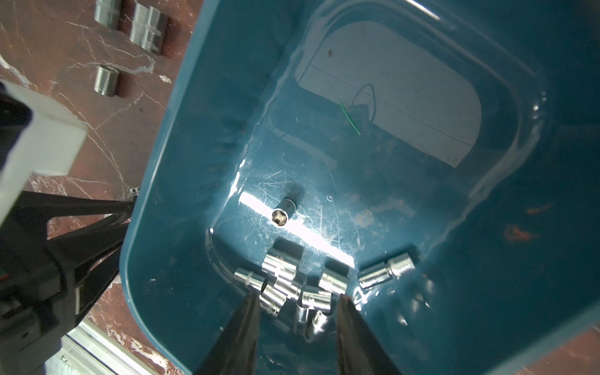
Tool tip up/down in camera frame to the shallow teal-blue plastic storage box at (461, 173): up
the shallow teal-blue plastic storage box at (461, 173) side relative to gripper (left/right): right
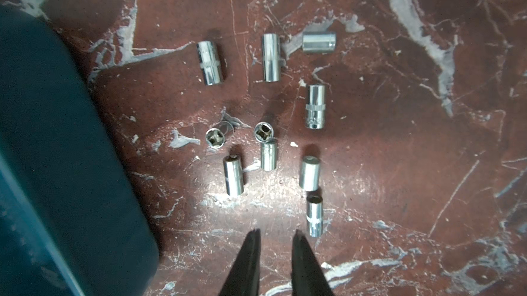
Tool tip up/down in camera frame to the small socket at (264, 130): up
